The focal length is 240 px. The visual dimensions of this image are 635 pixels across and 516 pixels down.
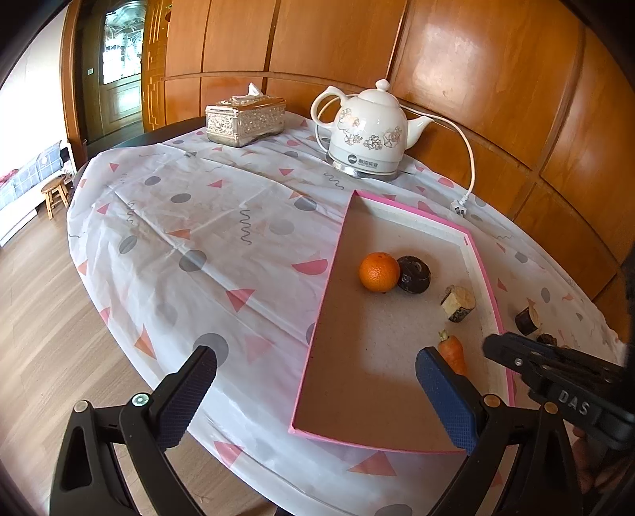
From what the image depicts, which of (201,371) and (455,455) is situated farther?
(455,455)

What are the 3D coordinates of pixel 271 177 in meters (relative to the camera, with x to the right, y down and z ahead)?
(-0.072, -0.163, 0.373)

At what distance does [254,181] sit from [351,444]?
354 millimetres

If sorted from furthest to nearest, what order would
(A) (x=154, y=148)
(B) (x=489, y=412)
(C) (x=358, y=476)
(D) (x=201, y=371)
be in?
(A) (x=154, y=148) > (C) (x=358, y=476) > (D) (x=201, y=371) > (B) (x=489, y=412)

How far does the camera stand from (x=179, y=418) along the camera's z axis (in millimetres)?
66

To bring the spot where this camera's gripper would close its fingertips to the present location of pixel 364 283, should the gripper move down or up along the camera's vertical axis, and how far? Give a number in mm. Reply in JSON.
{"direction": "up", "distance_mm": 28}

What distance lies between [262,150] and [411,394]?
0.483m

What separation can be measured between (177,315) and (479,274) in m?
0.334

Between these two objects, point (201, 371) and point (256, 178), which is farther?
point (256, 178)

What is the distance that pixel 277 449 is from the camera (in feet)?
0.451

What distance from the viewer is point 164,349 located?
0.173m

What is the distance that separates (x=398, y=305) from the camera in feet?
0.748

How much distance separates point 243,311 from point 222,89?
34.35 inches

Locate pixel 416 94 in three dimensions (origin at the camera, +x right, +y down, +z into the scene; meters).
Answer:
(0.221, -0.397, 0.388)

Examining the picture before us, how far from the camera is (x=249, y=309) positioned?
0.201 m

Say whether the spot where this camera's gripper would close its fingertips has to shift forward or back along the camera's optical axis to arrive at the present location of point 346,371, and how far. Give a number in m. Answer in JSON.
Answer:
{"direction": "forward", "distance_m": 0.045}

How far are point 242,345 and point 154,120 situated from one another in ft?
8.043

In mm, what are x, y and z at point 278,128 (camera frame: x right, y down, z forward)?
(-93, -366, 517)

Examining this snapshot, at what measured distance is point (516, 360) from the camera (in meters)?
0.113

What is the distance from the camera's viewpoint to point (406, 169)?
47.9cm

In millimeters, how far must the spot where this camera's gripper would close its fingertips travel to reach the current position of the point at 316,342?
60

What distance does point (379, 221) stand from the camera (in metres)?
0.321

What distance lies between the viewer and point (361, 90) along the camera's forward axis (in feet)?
1.499

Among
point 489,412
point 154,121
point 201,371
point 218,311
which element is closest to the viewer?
point 489,412

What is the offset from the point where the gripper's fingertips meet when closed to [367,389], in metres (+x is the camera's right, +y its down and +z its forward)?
(0.040, 0.051, 0.038)

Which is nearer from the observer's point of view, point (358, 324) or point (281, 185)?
point (358, 324)

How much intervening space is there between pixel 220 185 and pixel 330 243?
0.197 meters
